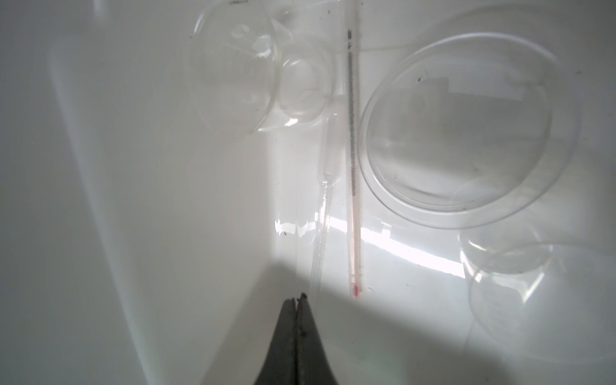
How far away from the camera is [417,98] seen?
12.8 cm

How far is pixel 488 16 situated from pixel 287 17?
4.55 inches

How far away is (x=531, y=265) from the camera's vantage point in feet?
0.408

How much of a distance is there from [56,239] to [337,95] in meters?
0.160

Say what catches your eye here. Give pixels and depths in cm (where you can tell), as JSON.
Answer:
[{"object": "small beaker", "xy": [506, 266]}, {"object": "round shallow dish", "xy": [467, 133], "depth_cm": 12.2}, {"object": "clear pipette", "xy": [325, 187]}]

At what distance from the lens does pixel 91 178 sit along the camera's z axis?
9.0 centimetres

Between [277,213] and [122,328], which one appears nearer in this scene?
[122,328]

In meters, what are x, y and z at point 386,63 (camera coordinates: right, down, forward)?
(0.054, -0.071, 0.131)

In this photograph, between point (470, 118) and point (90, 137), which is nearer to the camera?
point (90, 137)

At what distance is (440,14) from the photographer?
11.4 cm

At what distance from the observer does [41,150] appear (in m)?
0.077

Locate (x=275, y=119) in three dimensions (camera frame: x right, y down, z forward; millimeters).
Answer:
(-18, -53, 179)

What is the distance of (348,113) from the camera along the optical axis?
0.149 meters

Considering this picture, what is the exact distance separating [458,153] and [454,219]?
0.039 m

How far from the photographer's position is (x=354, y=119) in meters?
0.148

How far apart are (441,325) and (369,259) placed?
0.216ft

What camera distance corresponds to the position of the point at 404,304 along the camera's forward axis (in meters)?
0.169

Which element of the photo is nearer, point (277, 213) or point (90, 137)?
point (90, 137)
